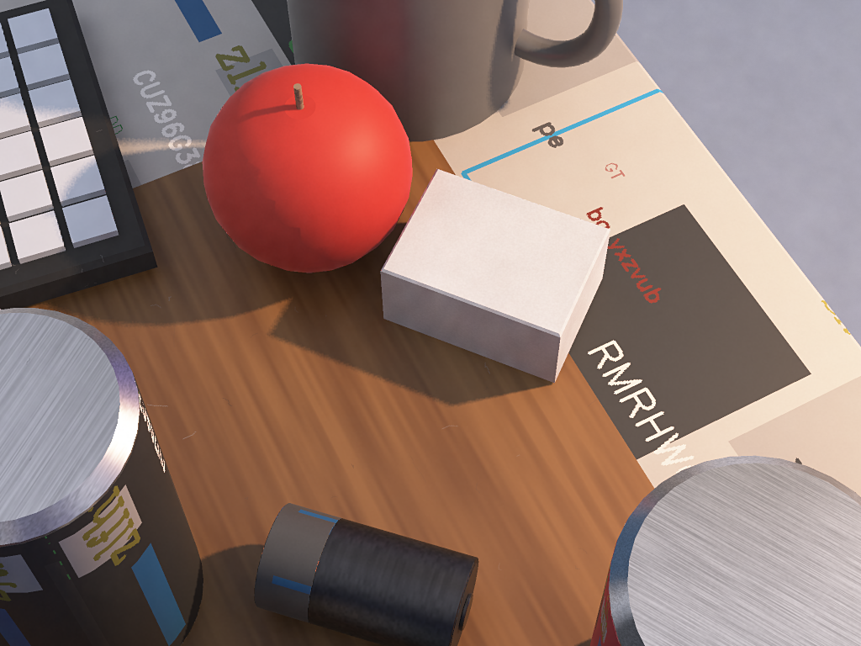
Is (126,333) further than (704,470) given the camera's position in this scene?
Yes

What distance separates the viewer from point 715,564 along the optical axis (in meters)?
0.354

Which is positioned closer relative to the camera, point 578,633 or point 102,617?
point 102,617

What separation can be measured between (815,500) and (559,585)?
124mm

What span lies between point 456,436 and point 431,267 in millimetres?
57

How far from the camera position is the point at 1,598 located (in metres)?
0.379

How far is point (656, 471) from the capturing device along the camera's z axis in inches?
19.21

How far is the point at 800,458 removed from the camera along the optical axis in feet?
1.608

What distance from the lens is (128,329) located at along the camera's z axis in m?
0.518

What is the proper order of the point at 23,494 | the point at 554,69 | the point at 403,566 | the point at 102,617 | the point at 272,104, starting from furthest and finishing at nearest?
1. the point at 554,69
2. the point at 272,104
3. the point at 403,566
4. the point at 102,617
5. the point at 23,494

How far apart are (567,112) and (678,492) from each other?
0.237 meters

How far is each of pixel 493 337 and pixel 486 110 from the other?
0.349ft

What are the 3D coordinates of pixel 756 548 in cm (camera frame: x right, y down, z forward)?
(7.8, 5.4, 35.6)

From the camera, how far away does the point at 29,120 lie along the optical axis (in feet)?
1.800

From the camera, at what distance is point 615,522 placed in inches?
18.83

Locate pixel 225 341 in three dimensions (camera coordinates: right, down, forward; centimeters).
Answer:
(-7.1, 0.6, 51.5)

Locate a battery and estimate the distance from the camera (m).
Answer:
[364,580], 0.435 m

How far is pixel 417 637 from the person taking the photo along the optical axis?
434 millimetres
